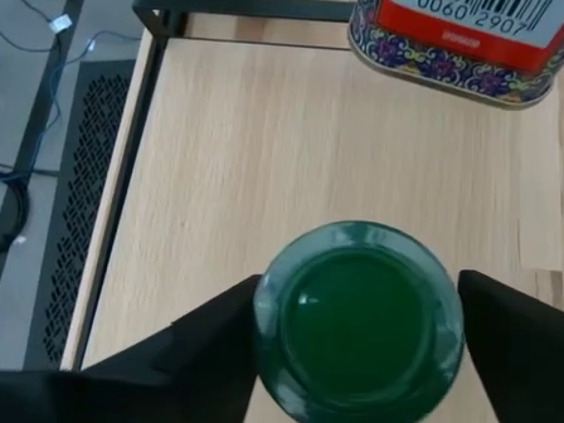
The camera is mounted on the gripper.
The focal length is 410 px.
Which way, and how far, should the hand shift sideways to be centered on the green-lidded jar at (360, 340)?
Left by 0.4 centimetres.
